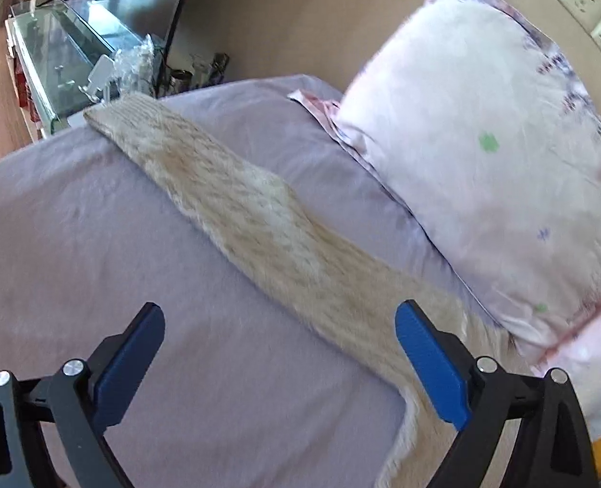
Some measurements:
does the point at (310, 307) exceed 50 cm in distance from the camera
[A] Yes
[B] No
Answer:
[B]
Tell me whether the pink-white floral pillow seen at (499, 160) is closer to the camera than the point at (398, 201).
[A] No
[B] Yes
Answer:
[B]
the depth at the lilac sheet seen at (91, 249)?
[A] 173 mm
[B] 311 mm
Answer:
[A]
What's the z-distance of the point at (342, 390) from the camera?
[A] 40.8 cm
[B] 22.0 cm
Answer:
[B]
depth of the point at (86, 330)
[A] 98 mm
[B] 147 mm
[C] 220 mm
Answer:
[B]
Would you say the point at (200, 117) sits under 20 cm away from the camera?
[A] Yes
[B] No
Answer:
[B]
